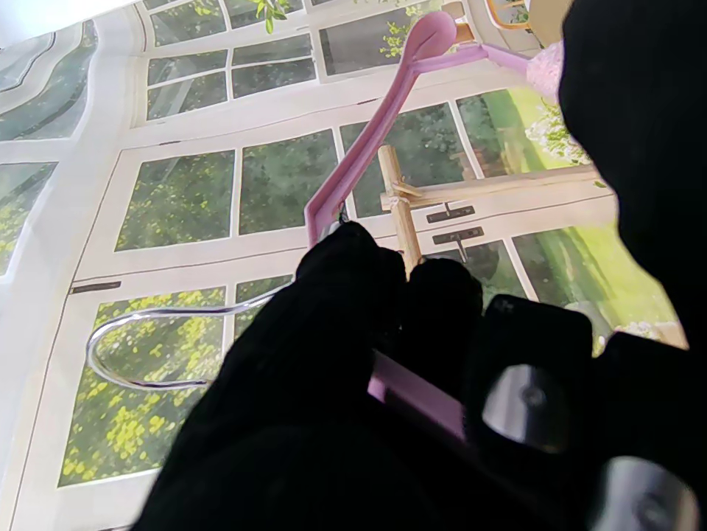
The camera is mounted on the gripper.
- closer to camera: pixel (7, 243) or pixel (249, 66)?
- pixel (7, 243)
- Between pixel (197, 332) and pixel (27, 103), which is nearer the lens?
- pixel (197, 332)
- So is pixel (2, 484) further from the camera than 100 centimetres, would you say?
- no
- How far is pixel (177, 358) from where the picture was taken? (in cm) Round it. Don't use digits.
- fifty-one centimetres
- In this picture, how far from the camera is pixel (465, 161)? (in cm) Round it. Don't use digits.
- sixty-six centimetres
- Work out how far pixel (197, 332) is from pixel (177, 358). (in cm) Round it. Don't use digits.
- four centimetres
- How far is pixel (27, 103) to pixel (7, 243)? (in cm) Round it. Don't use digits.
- thirty-five centimetres
